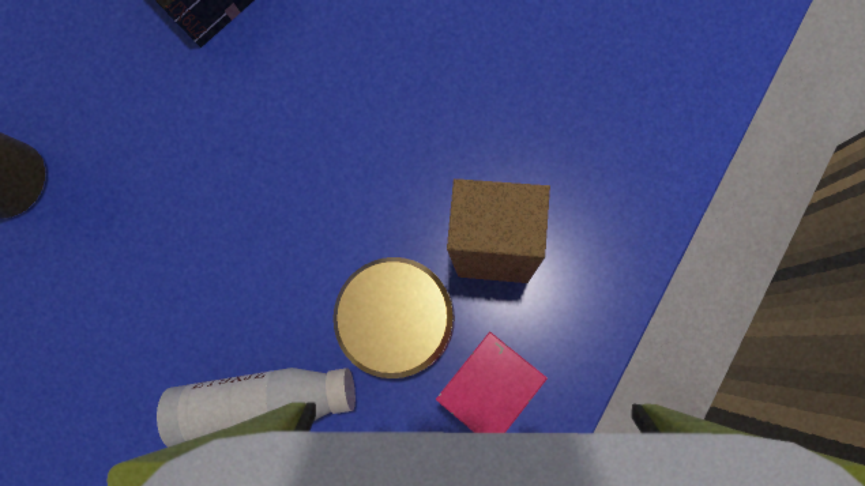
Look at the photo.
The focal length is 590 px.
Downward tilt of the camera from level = 79 deg
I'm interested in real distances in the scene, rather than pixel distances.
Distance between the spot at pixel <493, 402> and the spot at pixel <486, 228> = 9.5 centimeters
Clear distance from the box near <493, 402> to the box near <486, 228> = 4.0 centimeters
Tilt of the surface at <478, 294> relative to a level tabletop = 0 deg
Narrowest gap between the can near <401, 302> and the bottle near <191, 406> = 0.7 centimeters
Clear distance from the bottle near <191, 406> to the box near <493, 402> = 6.8 centimeters
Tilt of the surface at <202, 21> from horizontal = 90 deg
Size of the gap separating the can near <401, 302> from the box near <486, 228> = 1.2 centimeters
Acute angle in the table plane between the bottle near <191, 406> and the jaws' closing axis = 9 deg
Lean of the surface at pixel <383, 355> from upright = 90 deg
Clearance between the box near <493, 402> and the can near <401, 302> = 1.7 centimeters
